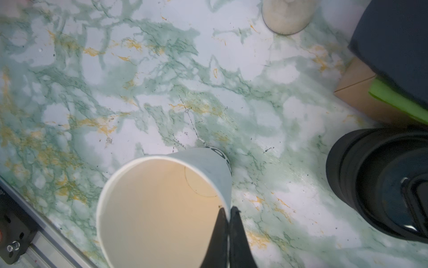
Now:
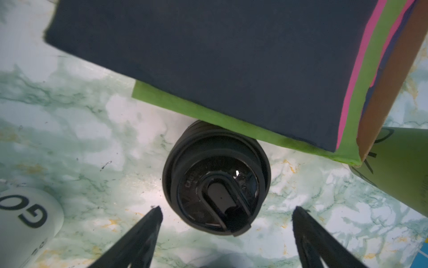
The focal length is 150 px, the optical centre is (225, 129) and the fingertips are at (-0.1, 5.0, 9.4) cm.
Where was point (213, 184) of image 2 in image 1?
[423, 183]
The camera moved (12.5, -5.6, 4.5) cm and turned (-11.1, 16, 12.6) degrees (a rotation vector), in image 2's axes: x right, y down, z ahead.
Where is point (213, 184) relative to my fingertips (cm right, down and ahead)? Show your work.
Same point in image 1: (423, 183)
Lens distortion: small
With the camera's turn undone = (423, 183) rotated by (11.1, -16, -12.6) degrees = (337, 114)
Parallax in x = 337 - 213 = 124 px
Pixels from centre = 337 - 225 = 112 px
Depth = (focal length * move right - pixels from centre * move ahead) / parallax = (150 * 12.5 - 112 * 4.5) / 124 = (1875 - 504) / 124 = 1371 / 124 = 11.1 cm
Right of the camera ≈ -0.9 cm
Down from the camera ≈ 3.8 cm
From the fingertips = (right, down, depth) - fingertips = (-0.9, 3.8, 11.1) - (-0.1, 5.0, 9.4) = (-0.8, -1.2, 1.7) cm
Between the fingers? no
